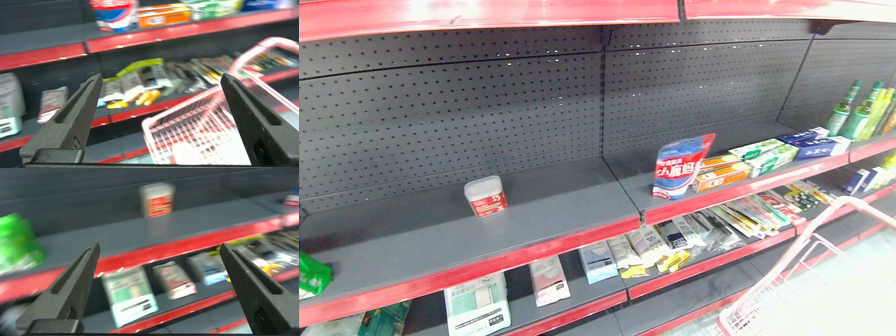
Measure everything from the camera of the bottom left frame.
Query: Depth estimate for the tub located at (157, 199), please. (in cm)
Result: approximately 46.1cm
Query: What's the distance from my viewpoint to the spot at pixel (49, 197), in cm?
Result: approximately 53.5cm
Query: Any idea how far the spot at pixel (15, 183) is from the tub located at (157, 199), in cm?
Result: approximately 45.7cm
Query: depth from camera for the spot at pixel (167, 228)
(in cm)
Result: approximately 43.3cm
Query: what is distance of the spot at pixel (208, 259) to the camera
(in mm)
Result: approximately 868mm
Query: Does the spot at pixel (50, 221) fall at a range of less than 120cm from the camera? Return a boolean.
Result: true
